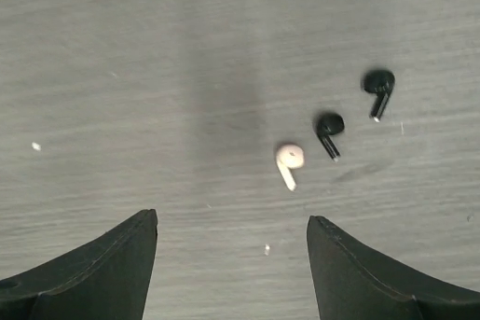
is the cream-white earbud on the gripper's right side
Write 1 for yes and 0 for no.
1
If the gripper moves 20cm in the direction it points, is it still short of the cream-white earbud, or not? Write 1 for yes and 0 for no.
0
